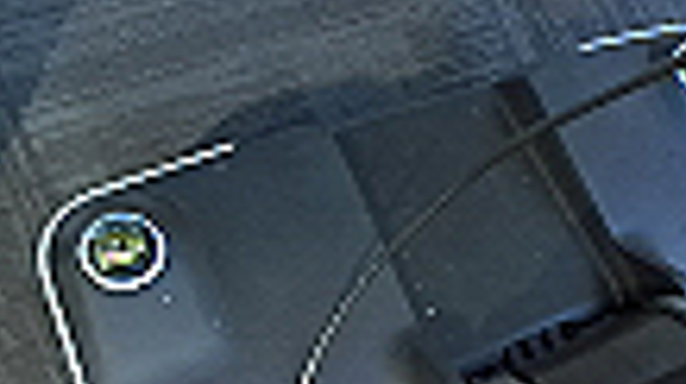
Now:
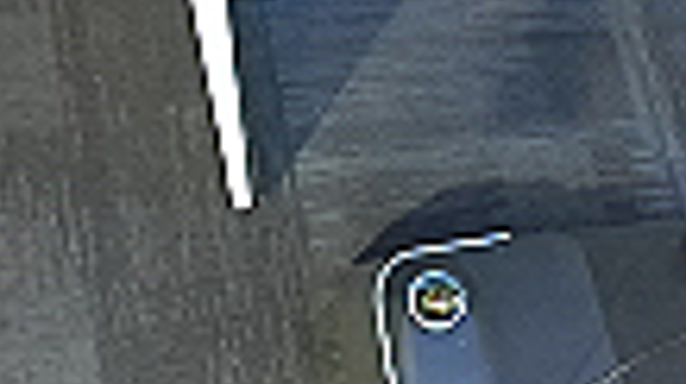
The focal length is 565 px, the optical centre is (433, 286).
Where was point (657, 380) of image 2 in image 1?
[463, 285]
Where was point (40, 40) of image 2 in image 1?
out of view
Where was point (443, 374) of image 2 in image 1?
[151, 343]
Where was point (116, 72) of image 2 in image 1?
out of view
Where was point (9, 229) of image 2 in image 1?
out of view
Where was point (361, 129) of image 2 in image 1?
[104, 62]
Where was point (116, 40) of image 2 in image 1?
out of view
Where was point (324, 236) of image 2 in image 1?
hidden
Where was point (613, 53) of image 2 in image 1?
out of view
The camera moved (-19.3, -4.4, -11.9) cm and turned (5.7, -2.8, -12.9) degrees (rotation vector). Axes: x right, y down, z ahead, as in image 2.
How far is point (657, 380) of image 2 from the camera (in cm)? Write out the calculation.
Match in image 1: (463, 285)
Lens distortion: small
Corrected for the turn = (463, 285) rotated by (-5.7, 2.8, 12.9) degrees = (484, 351)
Disparity in x = 484 - 657 = -173 px
Pixels from centre = 484 - 433 = 51 px
Depth = (focal length * move right - pixels from centre * move ahead) / disparity = (565 * (-19.3) - 51 * (-11.9)) / (-173) = (-10904.5 - (-606.9)) / (-173) = -10297.6 / (-173) = 59.5 cm
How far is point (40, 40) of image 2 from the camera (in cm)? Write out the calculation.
Match in image 1: out of view, so can't triangulate
Depth by eye: about 73.1 cm
